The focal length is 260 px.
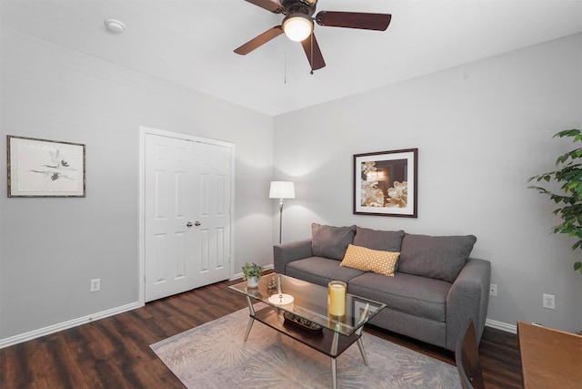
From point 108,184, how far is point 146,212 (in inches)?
19.8

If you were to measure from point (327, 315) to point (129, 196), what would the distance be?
250 cm

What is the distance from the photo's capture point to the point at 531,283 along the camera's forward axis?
2.42 meters

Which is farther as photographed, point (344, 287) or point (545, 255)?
point (545, 255)

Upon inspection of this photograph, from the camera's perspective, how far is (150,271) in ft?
10.3

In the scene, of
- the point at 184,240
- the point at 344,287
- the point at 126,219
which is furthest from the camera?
the point at 184,240

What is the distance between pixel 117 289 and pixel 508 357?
3728 mm

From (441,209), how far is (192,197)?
3068mm

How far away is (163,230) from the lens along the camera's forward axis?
324 centimetres

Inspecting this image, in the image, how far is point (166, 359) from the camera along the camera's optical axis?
80.9 inches

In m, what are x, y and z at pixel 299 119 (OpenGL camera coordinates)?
(0.14, 1.21, -4.26)

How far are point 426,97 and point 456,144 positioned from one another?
641 millimetres

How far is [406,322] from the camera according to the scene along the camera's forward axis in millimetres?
2250

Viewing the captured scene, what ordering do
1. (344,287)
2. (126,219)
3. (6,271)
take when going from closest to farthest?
(344,287)
(6,271)
(126,219)

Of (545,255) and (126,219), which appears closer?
(545,255)

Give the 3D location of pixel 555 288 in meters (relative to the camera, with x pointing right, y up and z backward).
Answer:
(2.34, -0.83, -2.32)

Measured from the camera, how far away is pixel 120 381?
1.83 m

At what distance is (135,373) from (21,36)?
9.71 feet

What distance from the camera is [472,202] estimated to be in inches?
107

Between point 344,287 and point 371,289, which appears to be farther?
point 371,289

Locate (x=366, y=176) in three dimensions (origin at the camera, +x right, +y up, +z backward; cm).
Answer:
(101, 24, -347)

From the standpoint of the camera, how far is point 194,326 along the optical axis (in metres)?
2.58

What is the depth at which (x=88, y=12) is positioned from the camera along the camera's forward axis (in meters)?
2.04
